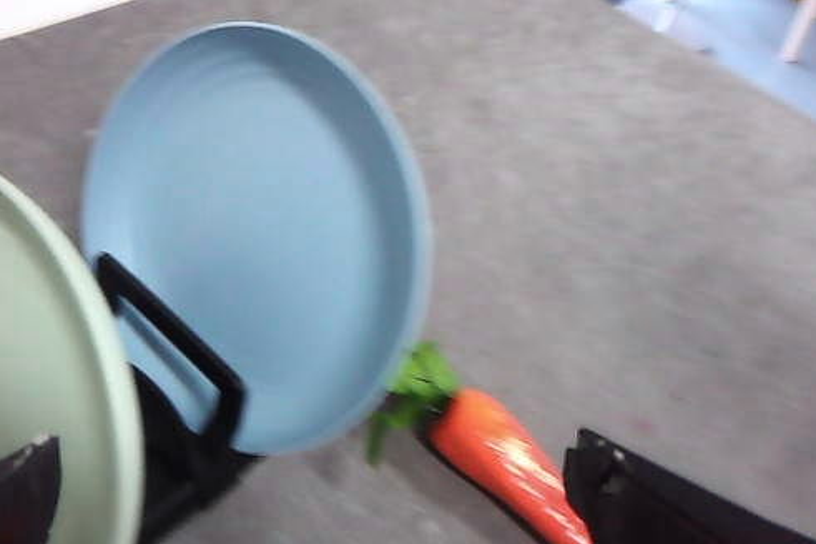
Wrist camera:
[request] How far sideways must you move the gripper to be aligned with the carrot at (481, 438) in inches? Round it.
[reply] 3 inches right
[request] Horizontal alignment with the pale blue plate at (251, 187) requires moving which way, left or right?
[reply] left
[request] how far ahead along the gripper direction is the pale blue plate
[inches] Round it.
[reply] roughly 10 inches
